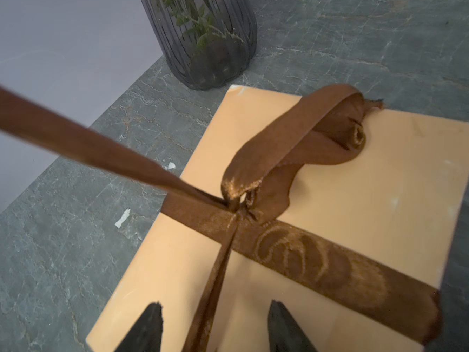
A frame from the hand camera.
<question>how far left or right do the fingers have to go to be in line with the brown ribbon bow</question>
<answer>My estimate is 0.038 m to the right.</answer>
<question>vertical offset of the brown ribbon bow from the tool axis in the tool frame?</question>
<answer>Roughly 0.014 m up.</answer>
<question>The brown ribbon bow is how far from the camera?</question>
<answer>0.109 m, roughly.</answer>
